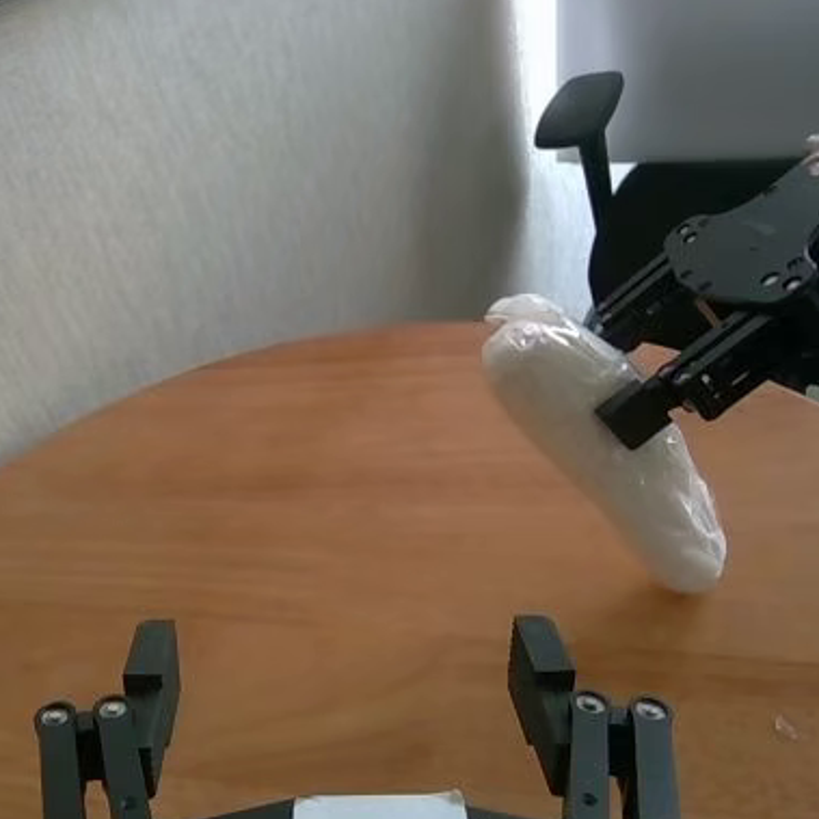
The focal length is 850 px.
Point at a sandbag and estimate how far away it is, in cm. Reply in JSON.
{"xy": [606, 439], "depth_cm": 30.1}
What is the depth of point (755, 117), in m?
1.08
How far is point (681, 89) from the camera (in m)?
1.13
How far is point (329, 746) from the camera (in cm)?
32.6
